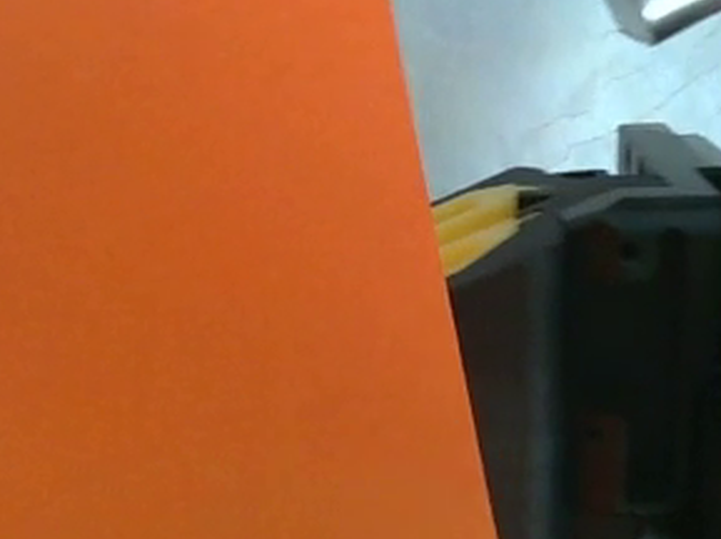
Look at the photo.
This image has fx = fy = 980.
Question: Report the point-to-point distance between the surface at <38, 475> and the surface at <135, 51>. (in mm)
Answer: Roughly 37 mm

Question: Which is nearer in depth, the surface at <602, 11> or the surface at <98, 340>?
Answer: The surface at <98, 340>

Question: how far past the surface at <38, 475> is the surface at <440, 148>, depth-wise
(in mm)
Answer: Roughly 131 mm

Question: Determine the distance from the surface at <130, 525> to the surface at <98, 340>. (in mm)
Answer: Roughly 17 mm

